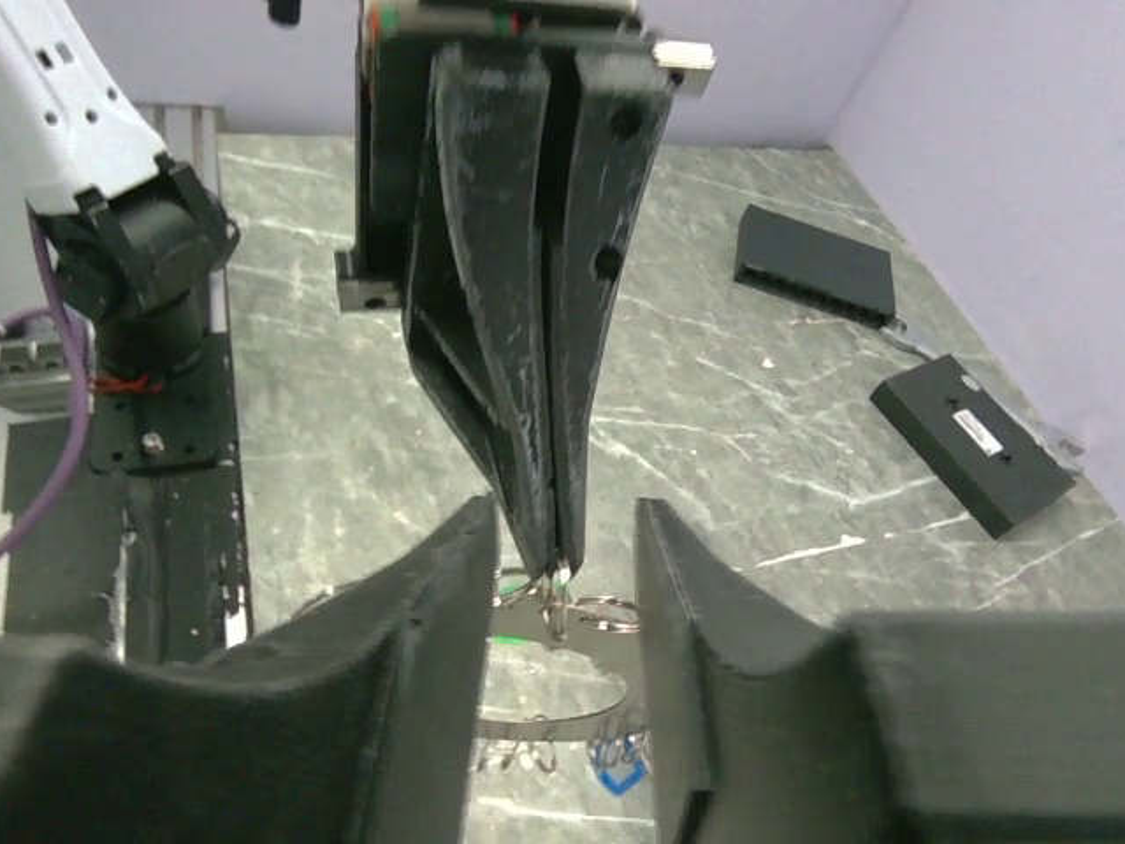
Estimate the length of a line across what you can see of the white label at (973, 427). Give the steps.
Real span ≈ 4.7 cm
Edge pixels: (960, 412), (997, 454)
Span in pixels = √((997 − 960)² + (454 − 412)²) = 56 px
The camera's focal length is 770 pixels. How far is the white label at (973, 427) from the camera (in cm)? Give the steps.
Distance = focal length × real span ÷ span in pixels = 770 × 4.7 ÷ 56 = 64.6 cm
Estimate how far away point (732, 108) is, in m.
0.891
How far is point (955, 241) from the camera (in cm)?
81.7
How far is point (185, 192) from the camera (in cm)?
42.8
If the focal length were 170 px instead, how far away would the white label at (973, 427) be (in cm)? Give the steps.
Distance = focal length × real span ÷ span in pixels = 170 × 4.7 ÷ 56 = 14.3 cm
